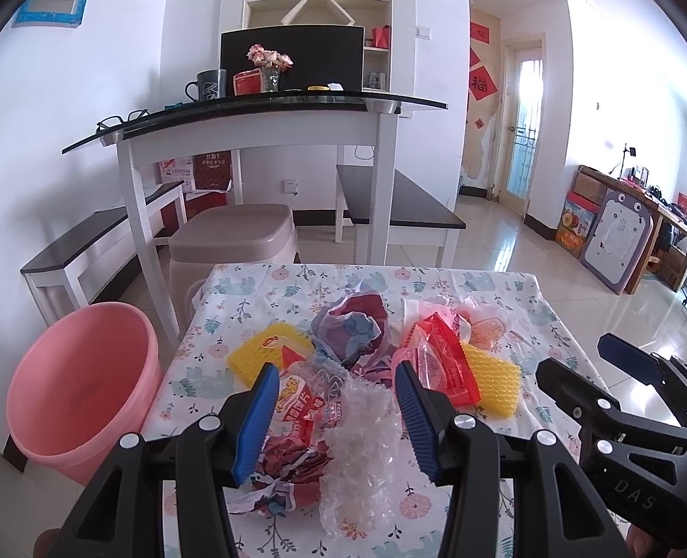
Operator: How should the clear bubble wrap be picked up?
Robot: Pinch a loose fold of it gently and lift slowly so it doesn't drag other pieces along.
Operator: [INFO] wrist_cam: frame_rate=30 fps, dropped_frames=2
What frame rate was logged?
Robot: 30 fps
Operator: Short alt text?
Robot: Crumpled wrappers on a flowery tablecloth
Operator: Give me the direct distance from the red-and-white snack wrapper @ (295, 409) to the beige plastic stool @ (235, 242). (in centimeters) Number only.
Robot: 44.3
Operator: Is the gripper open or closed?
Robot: The gripper is open.
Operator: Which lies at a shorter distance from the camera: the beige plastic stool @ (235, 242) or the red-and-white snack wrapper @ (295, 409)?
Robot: red-and-white snack wrapper
